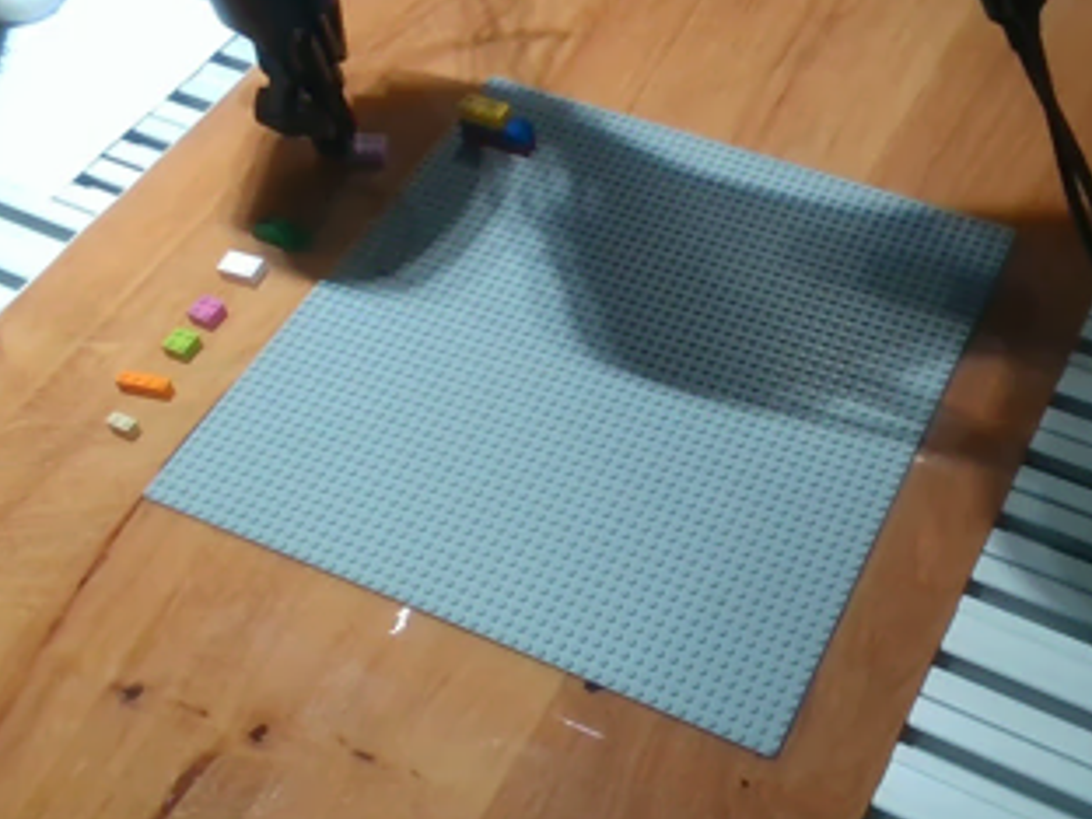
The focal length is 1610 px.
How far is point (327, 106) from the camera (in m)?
1.01
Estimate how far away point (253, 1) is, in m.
0.92
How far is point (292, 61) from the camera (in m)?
0.95
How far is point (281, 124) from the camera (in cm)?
97.4
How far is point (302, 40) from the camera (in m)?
0.97
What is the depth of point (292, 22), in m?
0.94
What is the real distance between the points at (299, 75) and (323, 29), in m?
0.04
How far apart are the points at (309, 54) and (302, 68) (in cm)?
1.0
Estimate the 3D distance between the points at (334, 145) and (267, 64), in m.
0.09
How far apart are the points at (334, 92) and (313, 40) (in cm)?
8.3
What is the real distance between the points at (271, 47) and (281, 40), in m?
0.008
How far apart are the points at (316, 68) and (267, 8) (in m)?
0.07
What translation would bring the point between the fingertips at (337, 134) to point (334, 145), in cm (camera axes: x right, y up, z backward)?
0.4, -0.9, 2.7
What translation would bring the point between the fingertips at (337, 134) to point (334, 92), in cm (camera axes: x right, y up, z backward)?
0.1, 2.6, 1.6
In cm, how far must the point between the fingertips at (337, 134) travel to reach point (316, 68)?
8.8
